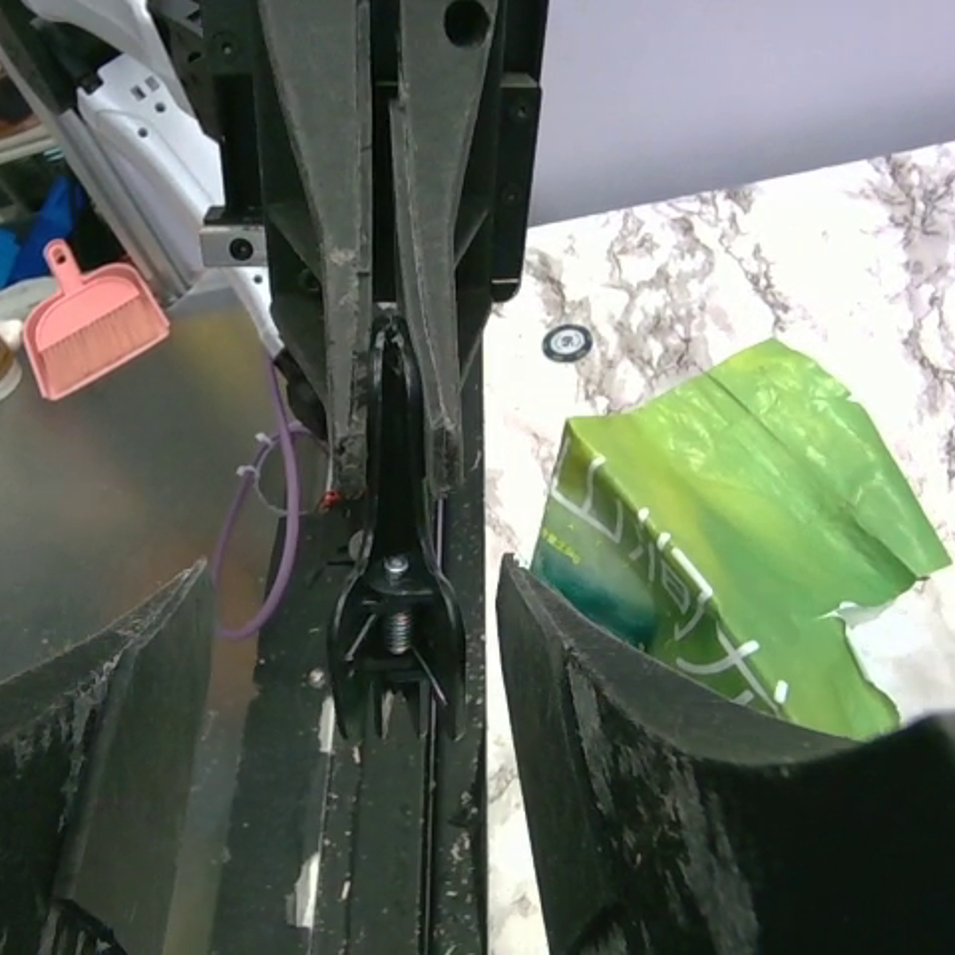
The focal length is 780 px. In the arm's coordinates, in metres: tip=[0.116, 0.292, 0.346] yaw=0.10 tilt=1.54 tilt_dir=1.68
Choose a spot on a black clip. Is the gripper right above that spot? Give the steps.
Black clip: at (396, 635)
Going straight down, the gripper lands at: (545, 905)
Gap right in the picture ≈ 0.009 m (as if seen from straight overhead; perspective puts the point's pixel left of the landing spot)
Gap up in the picture ≈ -0.014 m (as if seen from straight overhead; perspective puts the point's pixel above the landing spot)
Picture right, in the arm's axes = (cos(yaw), sin(yaw)) = (cos(0.10), sin(0.10)) = (0.995, 0.100)
Picture up, in the arm's axes = (-sin(yaw), cos(yaw)) = (-0.100, 0.995)
Move = gap right × picture right + gap up × picture up = 0.009 × (0.995, 0.100) + (-0.014) × (-0.100, 0.995) = (0.010, -0.013) m
Goal = tip + move = (0.116, 0.292) + (0.010, -0.013) = (0.126, 0.279) m
Length of the move = √(0.010² + (-0.013)²) = 0.016 m
Lined up (within 0.02 m)? 0.016 < 0.02, so yes
